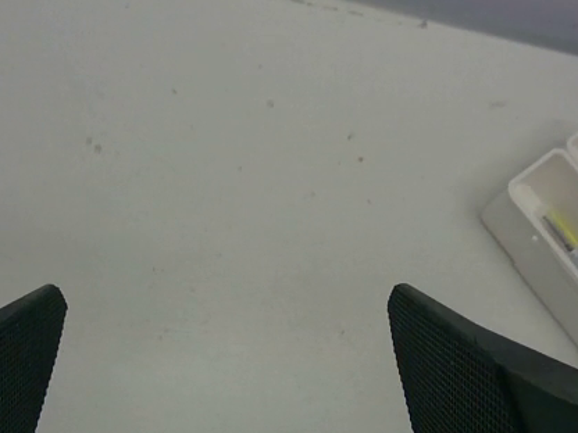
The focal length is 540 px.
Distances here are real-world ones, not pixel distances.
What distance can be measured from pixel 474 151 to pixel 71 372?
1.539ft

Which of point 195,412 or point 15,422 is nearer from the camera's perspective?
point 15,422

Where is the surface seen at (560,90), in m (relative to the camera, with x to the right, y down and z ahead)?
(0.334, -0.155, 0.694)

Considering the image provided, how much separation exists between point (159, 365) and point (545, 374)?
38.5 centimetres

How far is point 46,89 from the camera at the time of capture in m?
0.491

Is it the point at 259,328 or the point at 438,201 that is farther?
the point at 438,201

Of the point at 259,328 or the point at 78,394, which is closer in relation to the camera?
the point at 78,394

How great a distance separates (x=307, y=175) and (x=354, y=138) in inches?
2.89

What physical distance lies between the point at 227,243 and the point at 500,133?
35.2 centimetres

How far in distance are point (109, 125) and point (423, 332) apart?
0.435m

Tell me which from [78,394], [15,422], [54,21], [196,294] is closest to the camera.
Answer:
[15,422]

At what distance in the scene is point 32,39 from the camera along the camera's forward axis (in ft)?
1.662

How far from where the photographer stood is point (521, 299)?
1.838ft

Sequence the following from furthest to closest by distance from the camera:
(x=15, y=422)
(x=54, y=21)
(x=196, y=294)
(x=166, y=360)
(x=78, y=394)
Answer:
(x=54, y=21)
(x=196, y=294)
(x=166, y=360)
(x=78, y=394)
(x=15, y=422)

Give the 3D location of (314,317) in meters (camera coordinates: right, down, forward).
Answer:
(0.022, 0.091, 0.487)

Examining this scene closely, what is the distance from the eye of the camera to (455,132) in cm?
61.7

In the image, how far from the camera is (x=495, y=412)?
9.0 centimetres

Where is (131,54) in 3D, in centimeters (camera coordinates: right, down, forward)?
(-15.7, -16.1, 53.3)

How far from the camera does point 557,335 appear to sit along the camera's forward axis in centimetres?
55.7

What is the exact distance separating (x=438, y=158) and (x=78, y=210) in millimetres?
373

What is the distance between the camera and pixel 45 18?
518mm

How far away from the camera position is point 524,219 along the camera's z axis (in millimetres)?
529

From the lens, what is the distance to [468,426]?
0.100 metres
